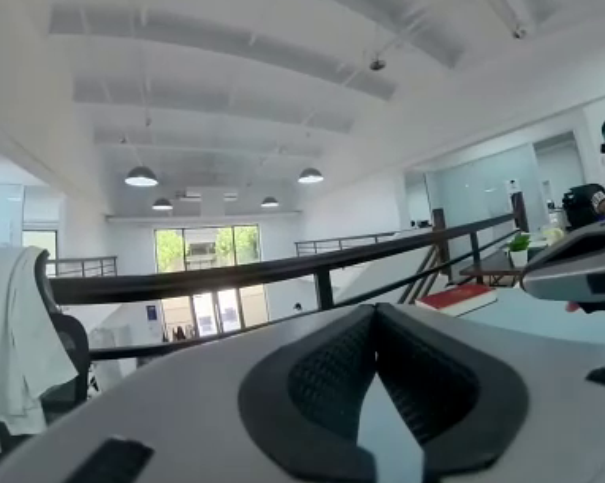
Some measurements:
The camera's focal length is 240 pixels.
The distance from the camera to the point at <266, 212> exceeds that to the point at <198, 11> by 14 feet.
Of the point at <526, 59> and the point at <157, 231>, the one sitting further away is the point at <157, 231>.
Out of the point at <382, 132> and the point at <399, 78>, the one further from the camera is the point at <382, 132>.
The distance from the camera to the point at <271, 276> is 3 feet.
